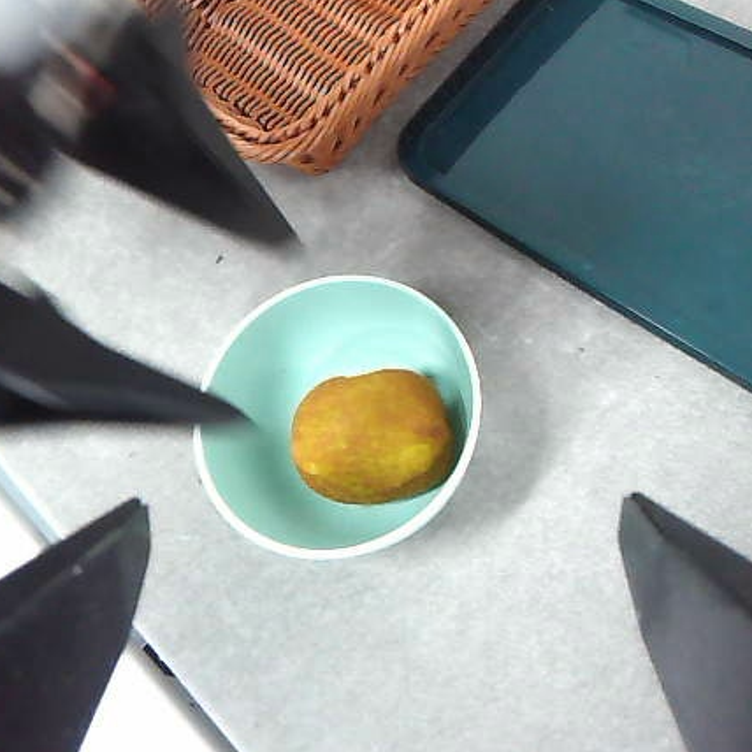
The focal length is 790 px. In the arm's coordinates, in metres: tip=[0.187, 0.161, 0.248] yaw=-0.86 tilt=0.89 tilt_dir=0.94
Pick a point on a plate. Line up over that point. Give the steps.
Plate: pixel (687, 176)
Spot straight below the gripper: (529, 666)
Offset right in the picture ≈ 0.093 m
Offset up in the picture ≈ 0.217 m
Picture right, in the arm's axes = (cos(yaw), sin(yaw)) = (cos(-0.86), sin(-0.86)) = (0.652, -0.758)
Picture up, in the arm's axes = (-sin(yaw), cos(yaw)) = (0.758, 0.652)
Move = offset right * picture right + offset up * picture up = 0.093 * (0.652, -0.758) + 0.217 * (0.758, 0.652) = (0.225, 0.071) m
Goal = tip + move = (0.187, 0.161) + (0.225, 0.071) = (0.412, 0.232) m
Distance to move = sqrt(0.225^2 + 0.071^2) = 0.236 m
Lined up before the move (within 0.02 m)? 0.236 >= 0.02, so no
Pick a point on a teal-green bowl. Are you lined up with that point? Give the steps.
Teal-green bowl: pixel (269, 354)
Spot straight below the gripper: (529, 666)
Offset right in the picture ≈ -0.103 m
Offset up in the picture ≈ 0.128 m
Picture right, in the arm's axes = (cos(yaw), sin(yaw)) = (cos(-0.86), sin(-0.86)) = (0.652, -0.758)
Picture up, in the arm's axes = (-sin(yaw), cos(yaw)) = (0.758, 0.652)
Move = offset right * picture right + offset up * picture up = -0.103 * (0.652, -0.758) + 0.128 * (0.758, 0.652) = (0.030, 0.162) m
Goal = tip + move = (0.187, 0.161) + (0.030, 0.162) = (0.217, 0.323) m
Distance to move = sqrt(0.030^2 + 0.162^2) = 0.165 m
Lined up (within 0.02 m)? 0.165 >= 0.02, so no
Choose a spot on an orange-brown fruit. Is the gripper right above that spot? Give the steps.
Orange-brown fruit: pixel (371, 433)
Spot straight below the gripper: (529, 666)
Offset right in the picture ≈ -0.051 m
Offset up in the picture ≈ 0.082 m
Picture right, in the arm's axes = (cos(yaw), sin(yaw)) = (cos(-0.86), sin(-0.86)) = (0.652, -0.758)
Picture up, in the arm's axes = (-sin(yaw), cos(yaw)) = (0.758, 0.652)
Move = offset right * picture right + offset up * picture up = -0.051 * (0.652, -0.758) + 0.082 * (0.758, 0.652) = (0.029, 0.092) m
Goal = tip + move = (0.187, 0.161) + (0.029, 0.092) = (0.216, 0.253) m
Distance to move = sqrt(0.029^2 + 0.092^2) = 0.096 m
Lined up (within 0.02 m)? 0.096 >= 0.02, so no
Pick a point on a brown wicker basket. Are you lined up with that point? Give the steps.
Brown wicker basket: pixel (285, 36)
Spot straight below the gripper: (529, 666)
Offset right in the picture ≈ -0.115 m
Offset up in the picture ≈ 0.346 m
Picture right, in the arm's axes = (cos(yaw), sin(yaw)) = (cos(-0.86), sin(-0.86)) = (0.652, -0.758)
Picture up, in the arm's axes = (-sin(yaw), cos(yaw)) = (0.758, 0.652)
Move = offset right * picture right + offset up * picture up = -0.115 * (0.652, -0.758) + 0.346 * (0.758, 0.652) = (0.187, 0.313) m
Goal = tip + move = (0.187, 0.161) + (0.187, 0.313) = (0.374, 0.474) m
Distance to move = sqrt(0.187^2 + 0.313^2) = 0.365 m
Lined up (within 0.02 m)? 0.365 >= 0.02, so no
